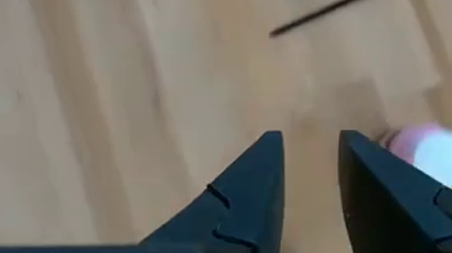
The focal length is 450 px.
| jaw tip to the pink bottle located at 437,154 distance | 104 mm. |
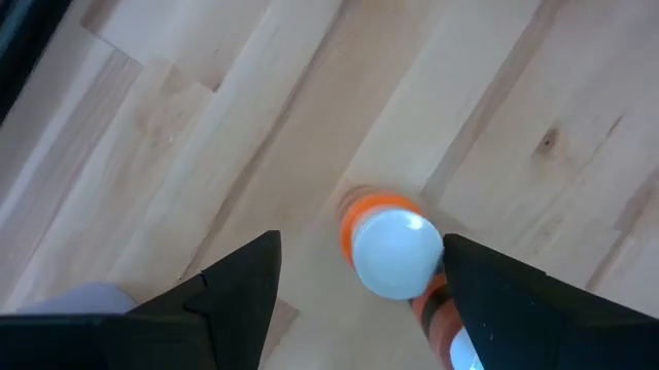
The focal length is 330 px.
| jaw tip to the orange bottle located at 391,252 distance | 14 mm. |
